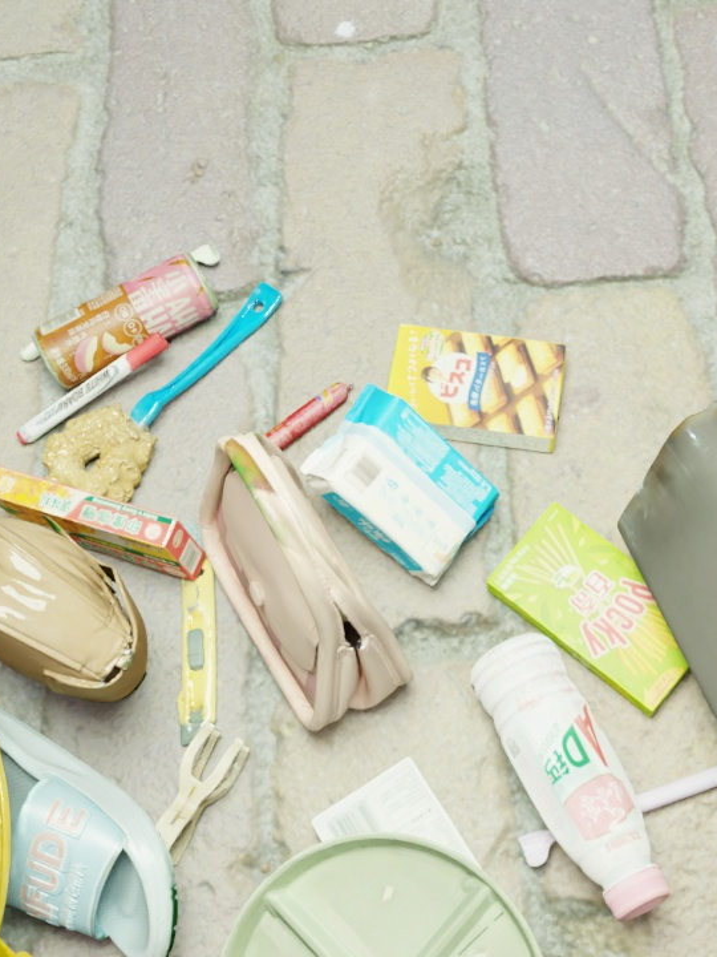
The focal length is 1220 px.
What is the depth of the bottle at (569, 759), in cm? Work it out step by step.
Edges: (498, 643), (647, 913)
True size across the view ~ 21.1 cm
Size in the image = sqrt((647 - 498)**2 + (913 - 643)**2) = 308 px
Depth = focal length * true size / size in the image = 1220 * 21.1 / 308 = 83.6 cm
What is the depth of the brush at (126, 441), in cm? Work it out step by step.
Edges: (45, 469), (282, 298)
True size across the view ~ 24.0 cm
Size in the image = sqrt((282 - 45)**2 + (469 - 298)**2) = 292 px
Depth = focal length * true size / size in the image = 1220 * 24.0 / 292 = 100.3 cm
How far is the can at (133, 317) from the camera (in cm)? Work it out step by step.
Edges: (25, 358), (220, 258)
True size across the view ~ 18.1 cm
Size in the image = sqrt((220 - 25)**2 + (358 - 258)**2) = 219 px
Depth = focal length * true size / size in the image = 1220 * 18.1 / 219 = 100.8 cm
